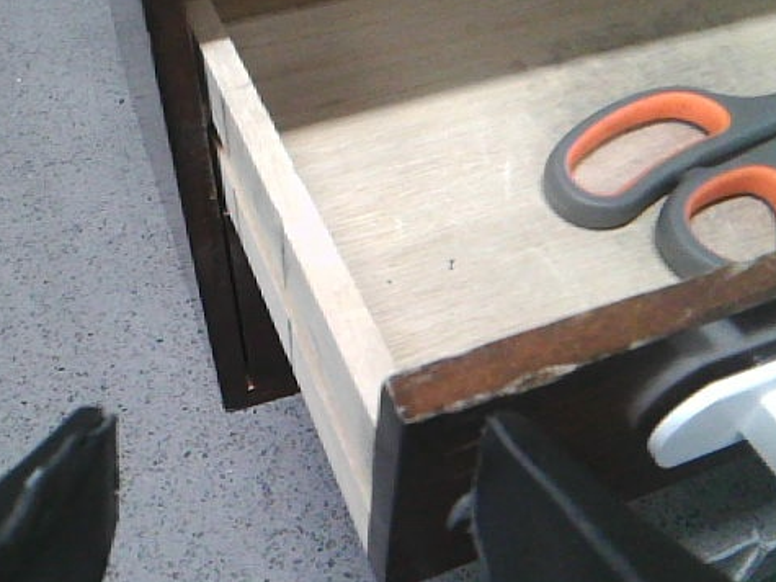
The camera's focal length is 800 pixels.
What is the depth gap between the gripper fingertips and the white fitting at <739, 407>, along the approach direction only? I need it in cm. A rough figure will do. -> Close to 4cm.
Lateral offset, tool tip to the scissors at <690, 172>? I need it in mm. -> Should be 126mm right.
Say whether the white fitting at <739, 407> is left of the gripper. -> nope
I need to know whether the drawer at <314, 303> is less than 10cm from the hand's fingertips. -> yep
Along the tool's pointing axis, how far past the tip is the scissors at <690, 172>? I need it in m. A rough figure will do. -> Estimated 0.15m.
